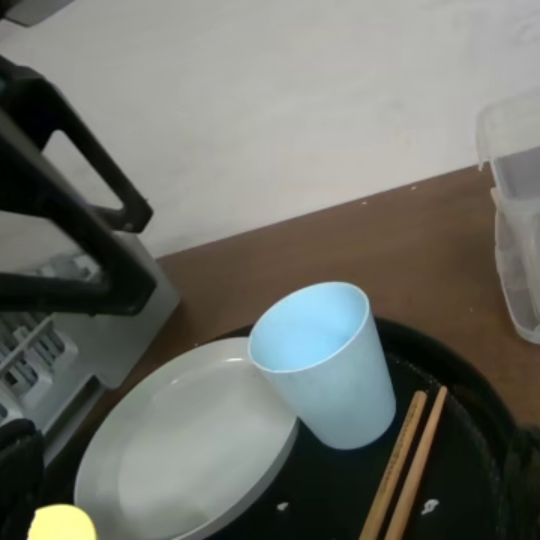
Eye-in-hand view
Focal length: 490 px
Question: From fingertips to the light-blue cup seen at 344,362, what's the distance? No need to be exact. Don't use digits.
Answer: Seventeen centimetres

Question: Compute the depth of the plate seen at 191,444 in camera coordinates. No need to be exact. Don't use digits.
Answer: Thirty-seven centimetres

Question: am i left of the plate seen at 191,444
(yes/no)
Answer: No

